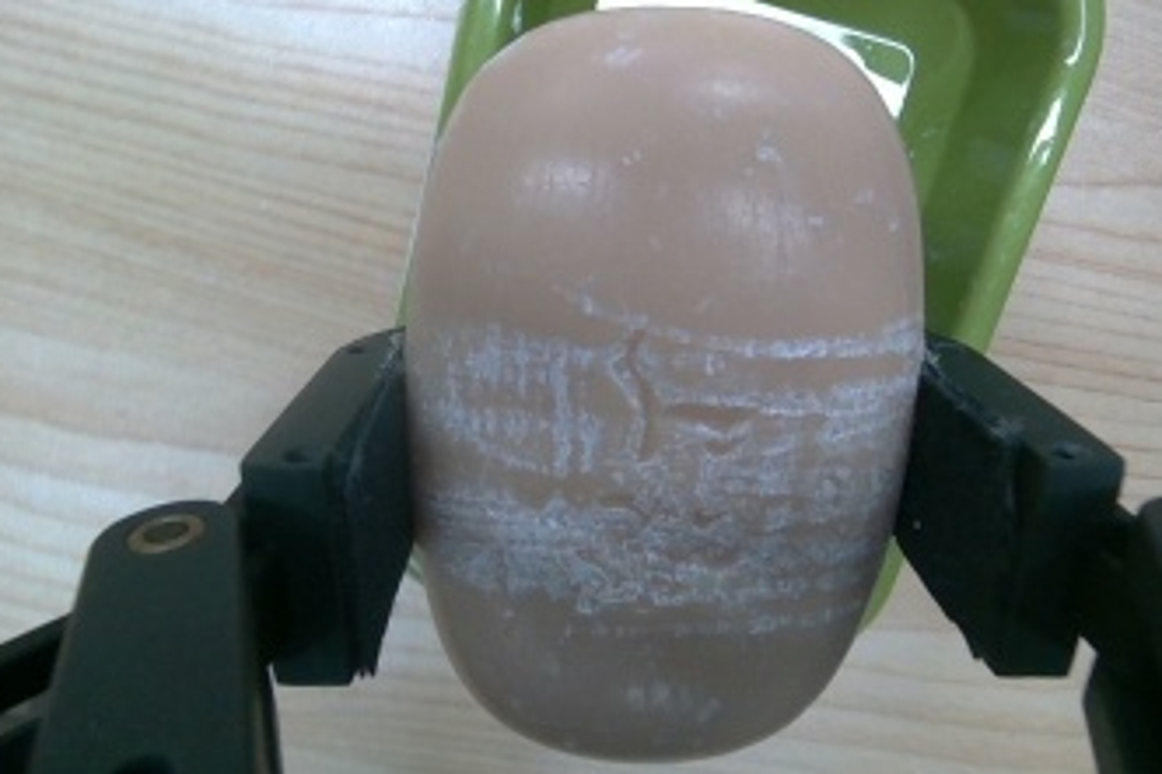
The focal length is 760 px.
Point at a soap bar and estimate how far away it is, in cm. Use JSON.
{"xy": [663, 348], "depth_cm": 7.0}
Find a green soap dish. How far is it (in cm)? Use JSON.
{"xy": [964, 15], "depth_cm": 12.8}
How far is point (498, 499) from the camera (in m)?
0.077
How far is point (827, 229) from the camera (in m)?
0.072
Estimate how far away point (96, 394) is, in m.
0.153
